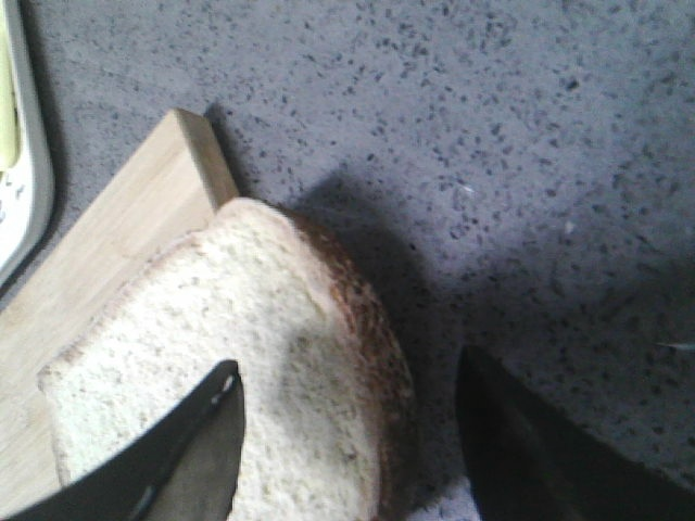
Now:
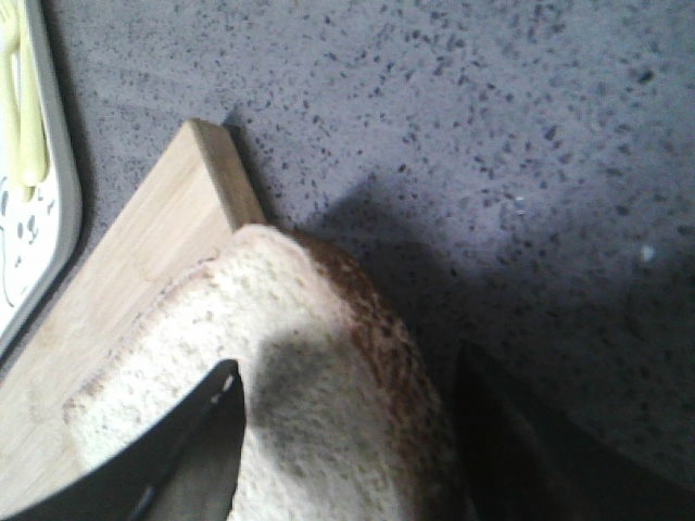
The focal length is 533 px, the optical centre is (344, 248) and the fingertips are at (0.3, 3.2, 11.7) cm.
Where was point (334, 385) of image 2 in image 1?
[313, 335]
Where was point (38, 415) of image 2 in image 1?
[2, 392]
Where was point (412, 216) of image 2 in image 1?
[378, 199]
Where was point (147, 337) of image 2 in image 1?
[131, 302]
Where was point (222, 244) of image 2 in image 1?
[207, 218]
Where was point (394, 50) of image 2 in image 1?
[366, 55]
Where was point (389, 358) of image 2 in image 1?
[360, 310]
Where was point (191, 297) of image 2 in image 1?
[178, 265]
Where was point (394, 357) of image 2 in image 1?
[364, 310]
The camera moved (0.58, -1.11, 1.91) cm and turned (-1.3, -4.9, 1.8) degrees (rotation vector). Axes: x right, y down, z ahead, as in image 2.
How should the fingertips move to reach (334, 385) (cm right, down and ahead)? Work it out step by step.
In image 1: (313, 335)
Lens distortion: small
Corrected for the turn = (313, 335) rotated by (1.3, 4.9, -1.8) degrees = (361, 323)
Disparity in y = 323 - 385 = -62 px
Pixels from centre = 323 - 248 = 75 px
Depth = (focal length * move down - pixels from centre * move ahead) / disparity = (533 * (-1.11) - 75 * 1.91) / (-62) = (-591.63 - 143.25) / (-62) = -734.88 / (-62) = 11.9 cm
Right of the camera = (x - centre x) * depth / focal length = (334 - 344) * 11.9 / 533 = -0.2 cm
Down from the camera = (y - centre y) * depth / focal length = (385 - 248) * 11.9 / 533 = 3.1 cm
Offset = (right, down, depth) - fingertips = (-0.2, 3.1, 11.9) - (0.3, 3.2, 11.7) = (-0.5, -0.1, 0.2) cm
If I closed now, would that point be between the fingertips? yes
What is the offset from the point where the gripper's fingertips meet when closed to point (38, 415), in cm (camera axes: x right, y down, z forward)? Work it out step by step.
In image 1: (2, 392)
Lens distortion: small
Corrected for the turn = (2, 392) rotated by (1.3, 4.9, -1.8) degrees = (69, 382)
Disparity in y = 382 - 415 = -33 px
Pixels from centre = 382 - 248 = 134 px
Depth = (focal length * move down - pixels from centre * move ahead) / disparity = (533 * (-1.11) - 134 * 1.91) / (-33) = (-591.63 - 255.94) / (-33) = -847.57 / (-33) = 25.7 cm
Right of the camera ~ -14.6 cm
Down from the camera ~ 8.0 cm
Offset = (right, down, depth) - fingertips = (-14.6, 8.0, 25.7) - (0.3, 3.2, 11.7) = (-14.9, 4.8, 14.0) cm
If I closed now, would that point be between the fingertips? no
